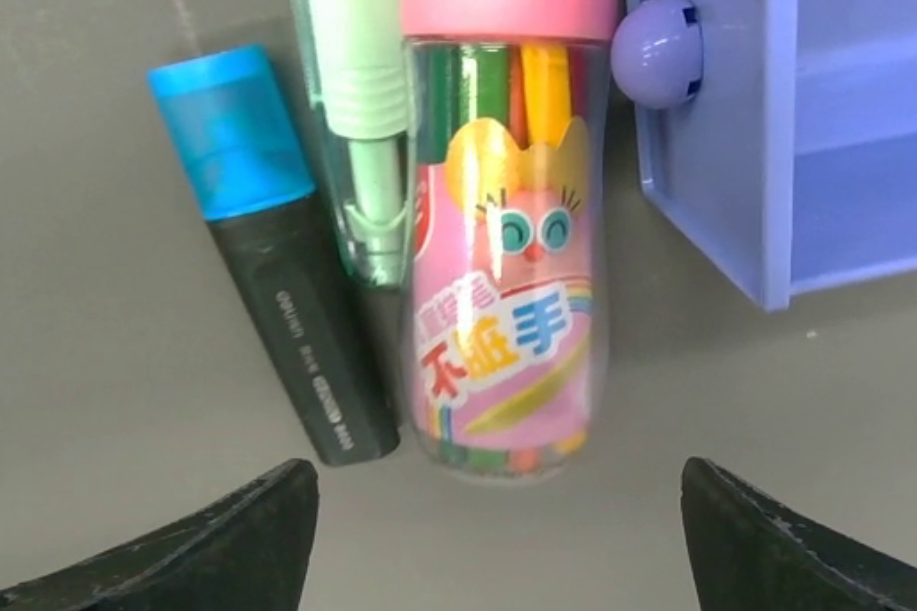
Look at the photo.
Always grabbing the rightmost remaining item in view, which of the blue-capped black marker @ (221, 100) or the green marker @ (486, 68) gets picked second?
the blue-capped black marker
If the robot pushed the blue-capped black marker @ (221, 100) sideways toward the pink crayon tube @ (509, 32), would it push to the left or right, as seen by the camera?
right
